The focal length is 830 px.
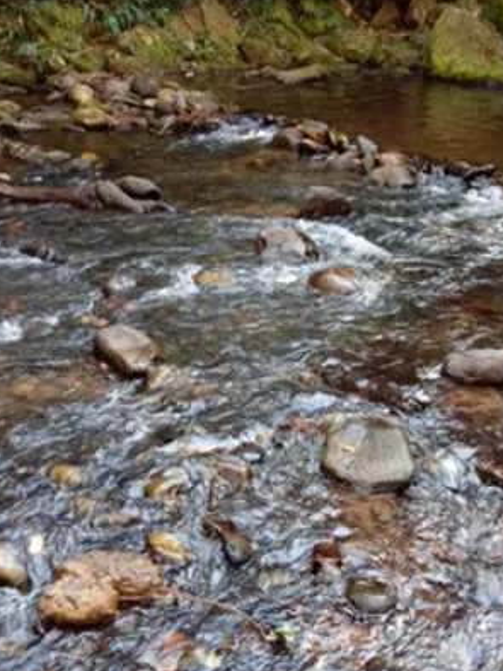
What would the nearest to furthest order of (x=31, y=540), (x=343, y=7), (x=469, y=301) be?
(x=31, y=540)
(x=469, y=301)
(x=343, y=7)

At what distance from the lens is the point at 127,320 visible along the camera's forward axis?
4467 millimetres

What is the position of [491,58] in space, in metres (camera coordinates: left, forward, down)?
(-3.58, 12.54, -4.08)

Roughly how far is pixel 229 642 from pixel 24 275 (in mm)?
3178

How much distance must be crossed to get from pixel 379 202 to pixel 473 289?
1948 mm

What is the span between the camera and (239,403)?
12.0 ft

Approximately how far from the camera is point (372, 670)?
7.45 feet

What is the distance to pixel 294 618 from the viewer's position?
2.46 m

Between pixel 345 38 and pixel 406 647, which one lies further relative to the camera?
pixel 345 38

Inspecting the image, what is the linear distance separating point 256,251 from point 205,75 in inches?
297

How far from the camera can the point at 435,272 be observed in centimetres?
530

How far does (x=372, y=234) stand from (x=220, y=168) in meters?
2.06

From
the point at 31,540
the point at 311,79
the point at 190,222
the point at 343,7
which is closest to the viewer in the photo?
the point at 31,540

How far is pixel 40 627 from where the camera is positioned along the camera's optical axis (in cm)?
241

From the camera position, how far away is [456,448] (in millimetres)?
3341

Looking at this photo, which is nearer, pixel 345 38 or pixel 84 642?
pixel 84 642

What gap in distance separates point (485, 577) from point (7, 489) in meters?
1.71

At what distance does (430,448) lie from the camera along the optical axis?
3337mm

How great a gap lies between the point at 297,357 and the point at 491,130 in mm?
6203

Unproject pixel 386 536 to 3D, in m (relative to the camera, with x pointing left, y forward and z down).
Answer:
(-0.47, 2.82, 0.70)

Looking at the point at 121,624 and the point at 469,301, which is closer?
the point at 121,624

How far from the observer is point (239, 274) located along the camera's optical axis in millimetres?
5115

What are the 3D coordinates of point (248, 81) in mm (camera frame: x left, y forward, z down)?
(31, 12062, -3538)
